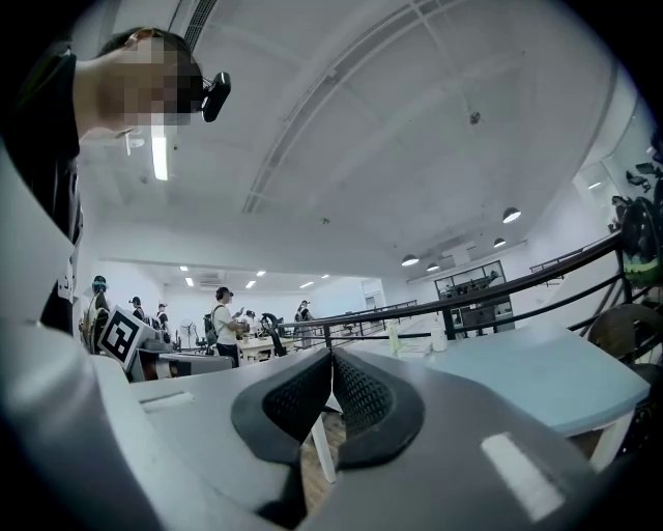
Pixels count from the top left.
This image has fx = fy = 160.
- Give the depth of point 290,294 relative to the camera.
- approximately 6359 mm
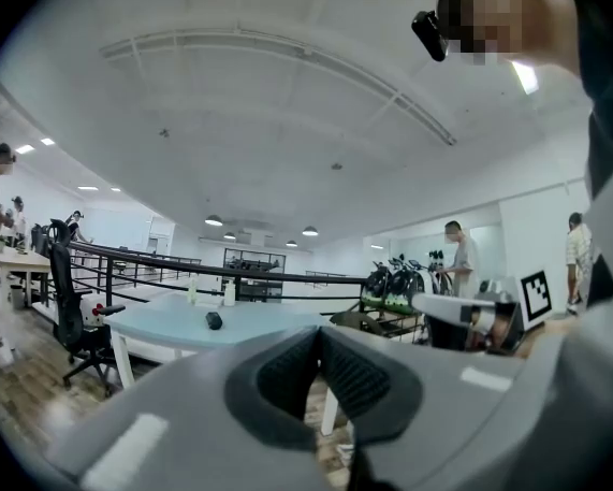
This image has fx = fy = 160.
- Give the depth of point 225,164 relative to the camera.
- approximately 3822 mm
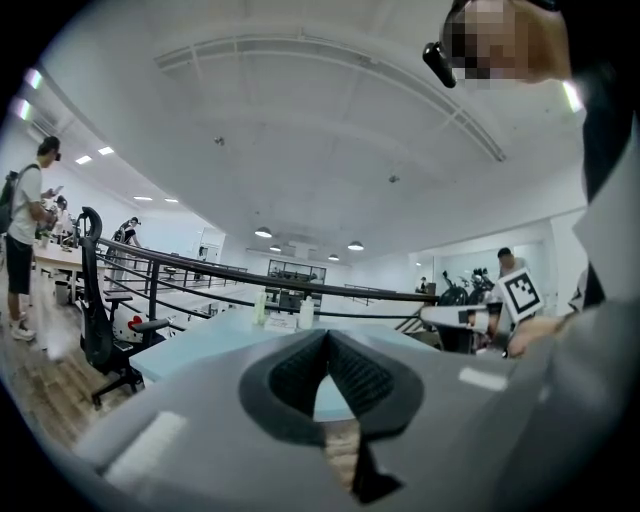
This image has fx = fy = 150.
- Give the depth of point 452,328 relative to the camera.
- approximately 191 mm
